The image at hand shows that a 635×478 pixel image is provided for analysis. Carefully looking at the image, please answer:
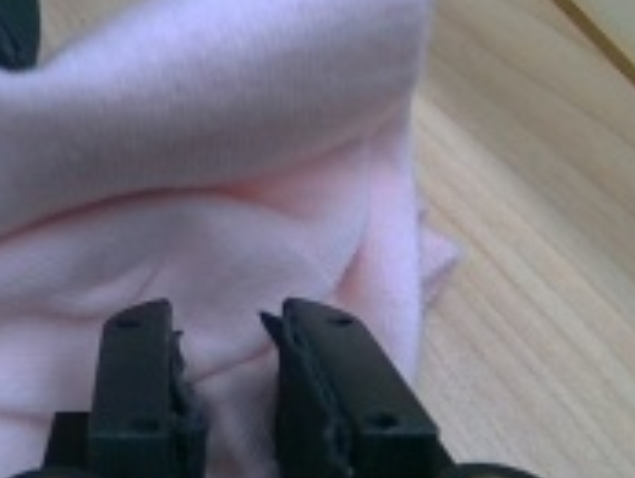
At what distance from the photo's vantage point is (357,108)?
9.6cm

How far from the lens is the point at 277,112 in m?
0.090

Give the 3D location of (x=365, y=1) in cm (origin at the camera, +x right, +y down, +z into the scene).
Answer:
(0.4, -2.4, 8.8)

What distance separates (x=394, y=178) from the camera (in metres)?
0.104

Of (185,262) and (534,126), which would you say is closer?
(185,262)

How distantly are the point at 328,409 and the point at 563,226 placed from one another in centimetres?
9.3

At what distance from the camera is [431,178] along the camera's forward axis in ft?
0.505

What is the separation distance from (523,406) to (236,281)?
0.200 ft

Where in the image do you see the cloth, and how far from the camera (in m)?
[115,218], 0.093 m

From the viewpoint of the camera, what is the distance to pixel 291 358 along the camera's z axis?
8.4cm

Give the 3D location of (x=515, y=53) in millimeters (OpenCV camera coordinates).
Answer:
(39, -37, 178)

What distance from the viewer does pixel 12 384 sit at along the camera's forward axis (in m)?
0.086

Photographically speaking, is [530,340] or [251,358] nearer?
[251,358]

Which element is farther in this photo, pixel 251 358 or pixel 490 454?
pixel 490 454

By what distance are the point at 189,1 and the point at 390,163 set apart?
3.3cm

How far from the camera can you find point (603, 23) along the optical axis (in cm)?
18.0

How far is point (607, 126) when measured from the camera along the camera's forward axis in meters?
0.172

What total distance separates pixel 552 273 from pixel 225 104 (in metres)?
0.082
